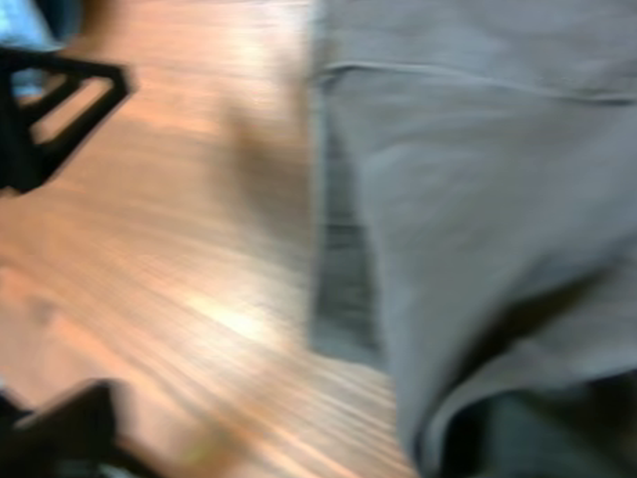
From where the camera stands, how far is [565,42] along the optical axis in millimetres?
225

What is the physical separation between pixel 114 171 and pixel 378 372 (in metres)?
0.30

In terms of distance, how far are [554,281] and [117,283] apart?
38.6 centimetres

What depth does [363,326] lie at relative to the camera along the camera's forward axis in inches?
12.39

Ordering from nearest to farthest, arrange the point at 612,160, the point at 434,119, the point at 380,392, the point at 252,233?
the point at 612,160
the point at 434,119
the point at 380,392
the point at 252,233

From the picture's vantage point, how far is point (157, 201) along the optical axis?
0.40 m

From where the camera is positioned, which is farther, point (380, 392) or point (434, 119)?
point (380, 392)

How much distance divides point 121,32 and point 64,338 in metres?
0.34

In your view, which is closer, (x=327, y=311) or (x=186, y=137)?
(x=327, y=311)

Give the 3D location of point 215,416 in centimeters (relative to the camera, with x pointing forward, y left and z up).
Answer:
(40.5, 9.4, -16.1)

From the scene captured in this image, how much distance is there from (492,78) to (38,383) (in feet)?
2.02

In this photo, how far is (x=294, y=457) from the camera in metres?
0.37

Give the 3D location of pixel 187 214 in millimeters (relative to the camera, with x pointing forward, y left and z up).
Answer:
(380, 112, 21)

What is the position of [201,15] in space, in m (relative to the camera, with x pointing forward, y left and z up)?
(0.340, 0.090, 0.171)

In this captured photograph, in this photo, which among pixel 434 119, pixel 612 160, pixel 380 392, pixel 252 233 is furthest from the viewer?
pixel 252 233

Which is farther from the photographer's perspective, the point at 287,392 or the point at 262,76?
the point at 287,392

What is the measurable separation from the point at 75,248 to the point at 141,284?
0.350 ft

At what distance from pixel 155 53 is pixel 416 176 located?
9.73 inches

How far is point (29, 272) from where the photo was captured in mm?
525

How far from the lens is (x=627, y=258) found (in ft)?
0.74

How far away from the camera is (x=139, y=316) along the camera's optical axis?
1.431 feet

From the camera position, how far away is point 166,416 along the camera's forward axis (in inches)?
17.29

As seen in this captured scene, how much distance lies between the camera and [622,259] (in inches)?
8.89
